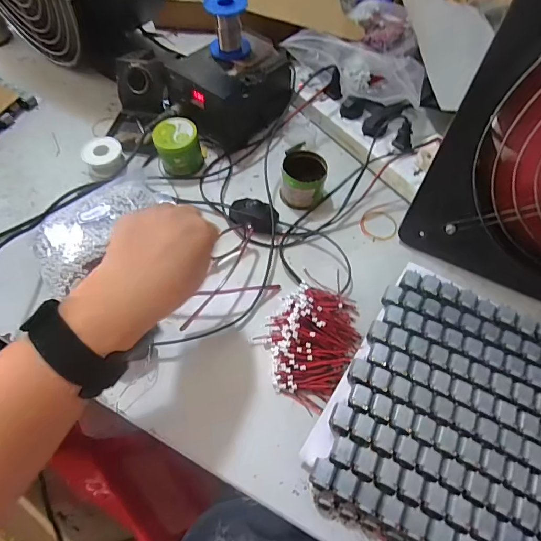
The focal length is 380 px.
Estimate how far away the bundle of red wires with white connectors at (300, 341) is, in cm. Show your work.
Edges: (339, 294), (279, 393)
True size ≈ 12.0 cm
Size in pixels = sqrt((339 - 279)^2 + (393 - 294)^2) = 116 px
Depth = focal length * true size / size in pixels = 380 * 12.0 / 116 = 39.3 cm
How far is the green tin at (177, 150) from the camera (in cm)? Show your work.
Edges: (170, 117), (184, 176)
True size ≈ 8.2 cm
Size in pixels = sqrt((184 - 170)^2 + (176 - 117)^2) = 61 px
Depth = focal length * true size / size in pixels = 380 * 8.2 / 61 = 51.1 cm
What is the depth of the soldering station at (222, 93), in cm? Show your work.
Edges: (183, 115), (270, 42)
True size ≈ 16.2 cm
Size in pixels = sqrt((270 - 183)^2 + (115 - 42)^2) = 114 px
Depth = focal length * true size / size in pixels = 380 * 16.2 / 114 = 54.0 cm
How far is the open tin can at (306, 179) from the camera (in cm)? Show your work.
Edges: (302, 149), (302, 209)
True size ≈ 7.8 cm
Size in pixels = 209 - 149 = 60 px
Depth = focal length * true size / size in pixels = 380 * 7.8 / 60 = 49.4 cm
